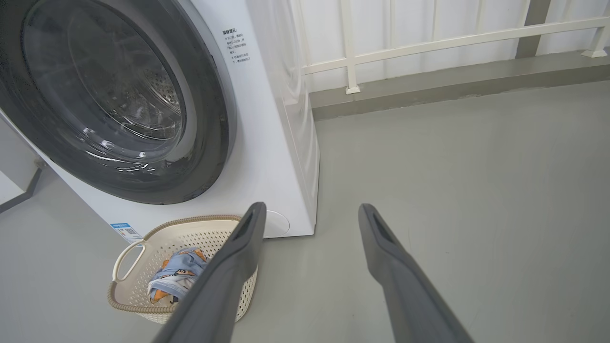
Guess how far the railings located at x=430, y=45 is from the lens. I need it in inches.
Approx. 41.7 in
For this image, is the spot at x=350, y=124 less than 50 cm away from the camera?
No
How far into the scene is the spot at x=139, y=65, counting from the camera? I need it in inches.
Approx. 16.6 in
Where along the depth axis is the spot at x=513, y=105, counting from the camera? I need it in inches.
Approx. 36.1 in
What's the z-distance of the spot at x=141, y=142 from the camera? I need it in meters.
Approx. 0.519 m
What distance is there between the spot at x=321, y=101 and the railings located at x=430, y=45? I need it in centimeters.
Approx. 54.7 cm
